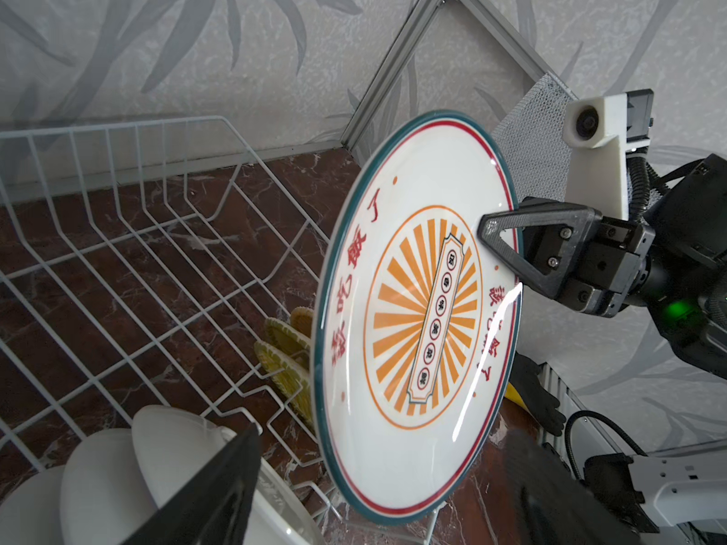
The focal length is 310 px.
<question>quick check: the outermost white plate at pixel x=417, y=298 left or right of the tool tip</question>
<answer>right</answer>
<question>lateral delta fingertips to the plain-backed white plate at pixel x=178, y=441
A rough figure will do.</question>
<answer>0.11 meters to the left</answer>
<question>how much further does the gripper need to advance to be level with the plain-backed white plate at pixel x=178, y=441
A rough figure will do.</question>
<answer>0.05 meters</answer>
<question>If I'm looking through this camera, how far away is the dish rack at pixel x=148, y=260? A rough figure will do.</question>
<answer>0.35 meters</answer>
<question>Which way should the end effector shift to line up with the dish rack at pixel x=148, y=260, left or right?</question>
<answer>left</answer>
